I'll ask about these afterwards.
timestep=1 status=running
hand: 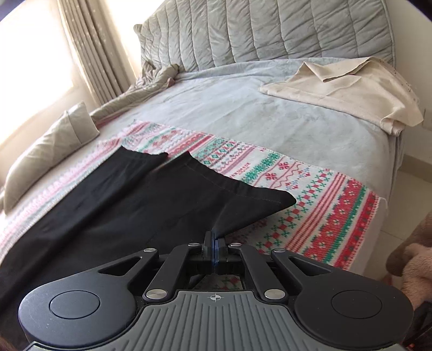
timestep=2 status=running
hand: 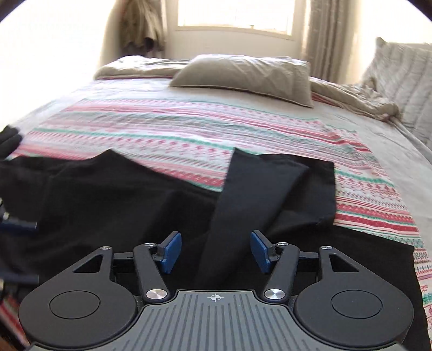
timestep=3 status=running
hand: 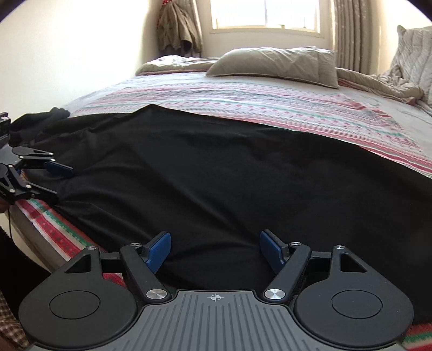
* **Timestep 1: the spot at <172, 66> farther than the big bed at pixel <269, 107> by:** 0.654 metres
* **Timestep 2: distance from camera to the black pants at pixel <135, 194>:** 0.272 metres
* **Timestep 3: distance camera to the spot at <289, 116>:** 0.378 metres
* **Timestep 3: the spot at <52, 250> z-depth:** 0.134 metres
